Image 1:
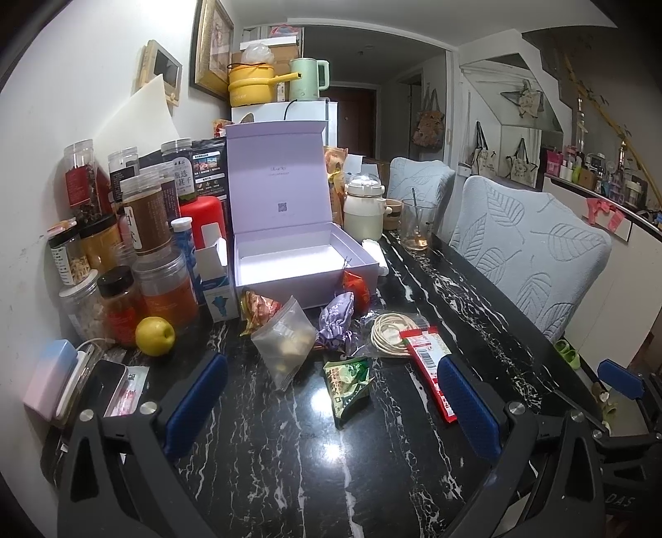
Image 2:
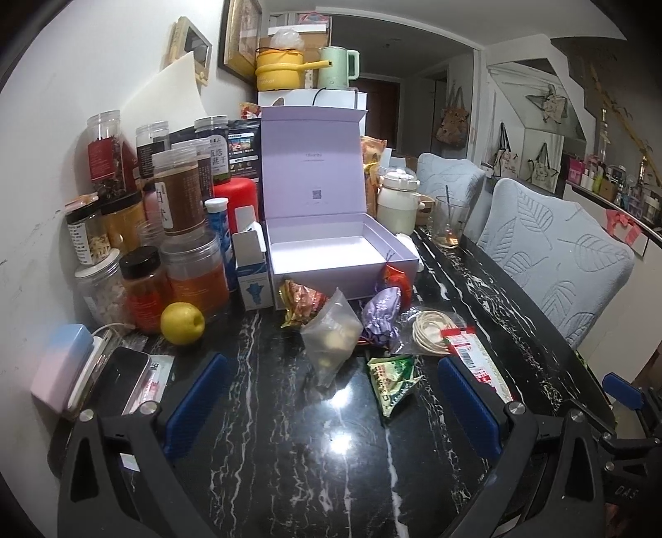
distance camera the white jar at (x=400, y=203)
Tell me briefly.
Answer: Estimated at 53 centimetres.
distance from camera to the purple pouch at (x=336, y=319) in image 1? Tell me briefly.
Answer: About 29 centimetres from the camera.
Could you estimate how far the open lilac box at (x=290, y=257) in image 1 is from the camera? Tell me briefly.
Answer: I'd say 53 centimetres.
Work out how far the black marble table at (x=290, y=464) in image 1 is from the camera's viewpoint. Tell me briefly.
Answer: The depth is 18 centimetres.
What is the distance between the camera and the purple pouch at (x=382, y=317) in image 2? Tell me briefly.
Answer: Maybe 27 centimetres.
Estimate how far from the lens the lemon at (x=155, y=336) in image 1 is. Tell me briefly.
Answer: Somewhere near 26 centimetres.
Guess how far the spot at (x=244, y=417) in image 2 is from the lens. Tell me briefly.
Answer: Somewhere near 21 centimetres.
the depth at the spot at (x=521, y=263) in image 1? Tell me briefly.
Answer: Estimated at 44 centimetres.
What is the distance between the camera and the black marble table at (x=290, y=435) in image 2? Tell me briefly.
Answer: Approximately 20 centimetres.
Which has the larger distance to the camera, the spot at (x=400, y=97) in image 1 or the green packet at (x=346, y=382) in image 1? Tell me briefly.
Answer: The spot at (x=400, y=97) in image 1 is more distant.
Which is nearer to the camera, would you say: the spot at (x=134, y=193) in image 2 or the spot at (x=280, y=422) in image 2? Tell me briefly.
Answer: The spot at (x=280, y=422) in image 2 is closer to the camera.
